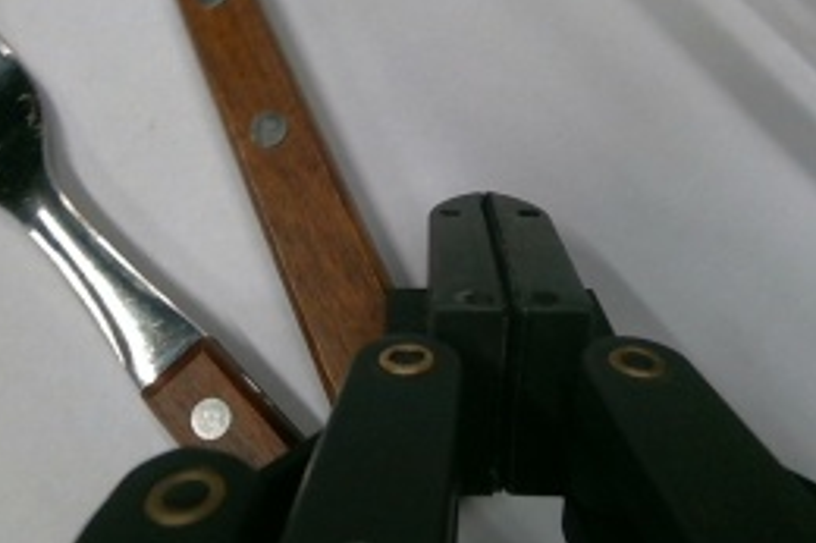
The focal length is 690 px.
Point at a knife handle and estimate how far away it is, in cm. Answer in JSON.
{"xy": [327, 262], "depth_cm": 10.8}
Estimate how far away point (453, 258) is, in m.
0.082
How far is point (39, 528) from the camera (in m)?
0.102
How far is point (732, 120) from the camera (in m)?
0.118
